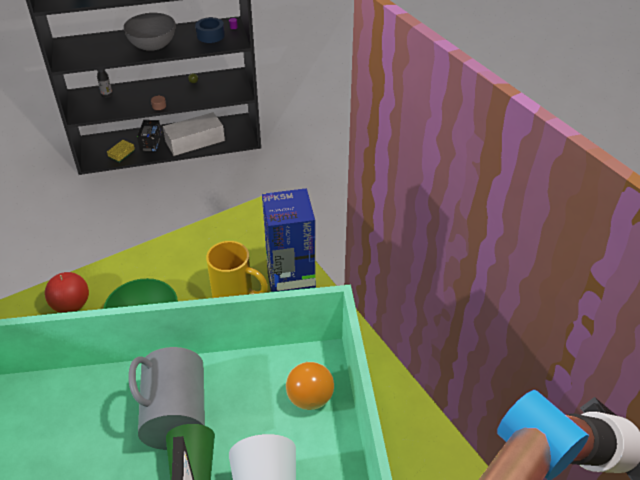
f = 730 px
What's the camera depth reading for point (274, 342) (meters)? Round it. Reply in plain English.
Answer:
I'd estimate 1.18m.
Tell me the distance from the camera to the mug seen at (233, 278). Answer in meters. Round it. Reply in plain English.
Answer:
It's about 1.19m away.
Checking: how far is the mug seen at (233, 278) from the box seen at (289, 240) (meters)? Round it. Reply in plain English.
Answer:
Approximately 0.12m.
